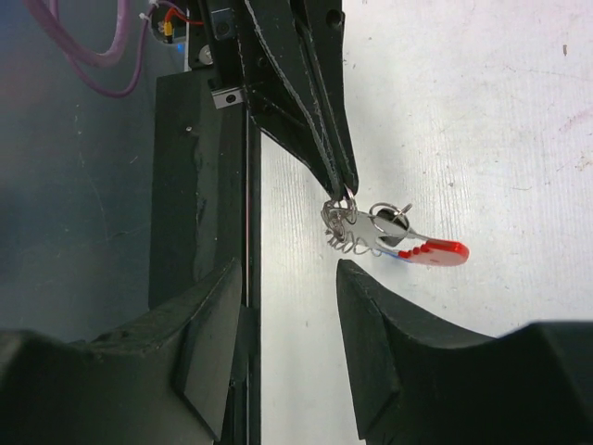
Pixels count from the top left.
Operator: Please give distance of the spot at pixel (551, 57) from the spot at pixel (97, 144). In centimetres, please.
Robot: 59.2 centimetres
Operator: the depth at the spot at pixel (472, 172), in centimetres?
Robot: 39.4 centimetres
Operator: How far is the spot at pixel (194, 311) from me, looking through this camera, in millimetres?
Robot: 90 millimetres
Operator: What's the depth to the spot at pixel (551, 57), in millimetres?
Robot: 387 millimetres
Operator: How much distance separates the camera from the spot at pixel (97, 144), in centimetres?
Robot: 53.8 centimetres
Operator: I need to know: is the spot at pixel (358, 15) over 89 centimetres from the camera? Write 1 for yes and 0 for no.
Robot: 0
